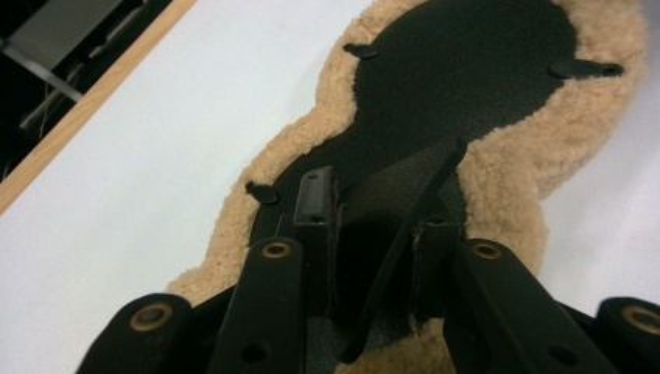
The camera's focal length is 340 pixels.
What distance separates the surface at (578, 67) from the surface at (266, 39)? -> 8.2 inches.
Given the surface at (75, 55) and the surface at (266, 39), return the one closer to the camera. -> The surface at (266, 39).
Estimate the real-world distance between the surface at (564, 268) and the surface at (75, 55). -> 81.4 inches.
